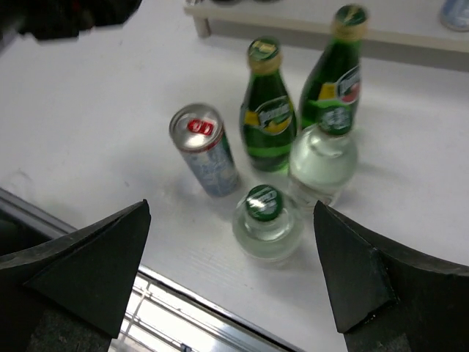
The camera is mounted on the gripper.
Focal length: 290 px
Let me check the distance from the silver can near <198, 135> to the green cap near <264, 201>.
105 mm
In the real world, how wide is the silver can near <198, 135>?
45 mm
How far apart, point to point, are the shelf leg near <202, 27> and the green bottle near <267, 119>?
290 mm
The green bottle near <267, 119>: how wide?
50 mm
